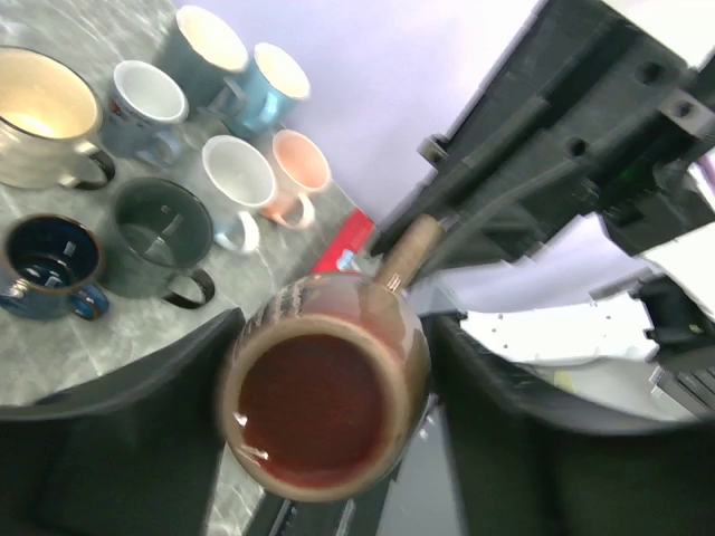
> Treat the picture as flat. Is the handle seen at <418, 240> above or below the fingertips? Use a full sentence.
In the picture, the handle seen at <418, 240> is above the fingertips.
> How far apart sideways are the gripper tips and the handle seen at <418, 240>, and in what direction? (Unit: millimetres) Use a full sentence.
The arm's lateral step to align the jaws with the handle seen at <418, 240> is 27 mm to the right.
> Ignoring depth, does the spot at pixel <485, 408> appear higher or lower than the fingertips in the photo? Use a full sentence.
In the photo, the spot at pixel <485, 408> appears lower than the fingertips.
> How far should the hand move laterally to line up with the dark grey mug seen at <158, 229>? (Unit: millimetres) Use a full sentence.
The arm's lateral step to align the jaws with the dark grey mug seen at <158, 229> is 201 mm to the left.
